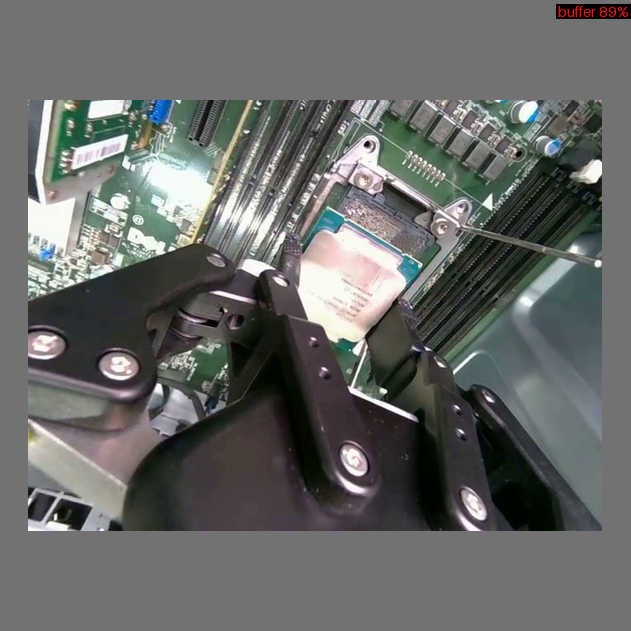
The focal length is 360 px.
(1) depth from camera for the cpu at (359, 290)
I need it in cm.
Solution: 14.4 cm
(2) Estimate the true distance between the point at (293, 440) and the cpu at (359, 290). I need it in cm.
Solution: 8.6 cm
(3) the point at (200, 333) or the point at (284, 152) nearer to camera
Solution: the point at (200, 333)
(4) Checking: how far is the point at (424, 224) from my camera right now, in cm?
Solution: 17.8 cm
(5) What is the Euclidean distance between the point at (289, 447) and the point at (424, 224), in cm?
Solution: 14.5 cm
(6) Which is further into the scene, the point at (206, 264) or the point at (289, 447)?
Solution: the point at (206, 264)
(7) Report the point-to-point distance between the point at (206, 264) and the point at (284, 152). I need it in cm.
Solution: 8.6 cm
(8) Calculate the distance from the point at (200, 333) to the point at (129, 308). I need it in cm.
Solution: 2.9 cm
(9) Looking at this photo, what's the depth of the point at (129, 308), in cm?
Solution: 7.3 cm
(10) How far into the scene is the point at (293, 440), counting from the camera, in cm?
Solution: 6.7 cm
